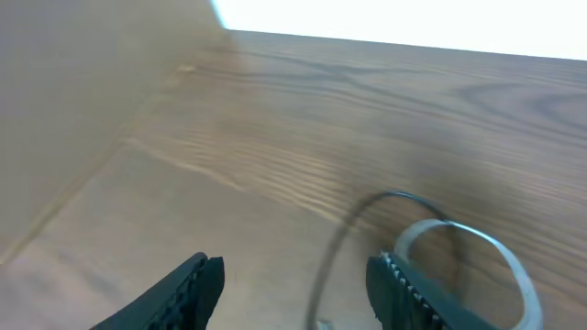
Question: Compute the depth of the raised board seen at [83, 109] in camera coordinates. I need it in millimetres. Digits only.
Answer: 476

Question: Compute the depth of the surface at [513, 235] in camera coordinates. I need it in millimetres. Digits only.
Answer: 303

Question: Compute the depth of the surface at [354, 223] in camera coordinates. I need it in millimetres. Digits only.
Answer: 349

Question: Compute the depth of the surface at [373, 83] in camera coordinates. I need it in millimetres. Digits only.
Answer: 474

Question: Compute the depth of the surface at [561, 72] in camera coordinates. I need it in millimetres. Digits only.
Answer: 405

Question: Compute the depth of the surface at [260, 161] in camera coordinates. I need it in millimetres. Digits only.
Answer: 433

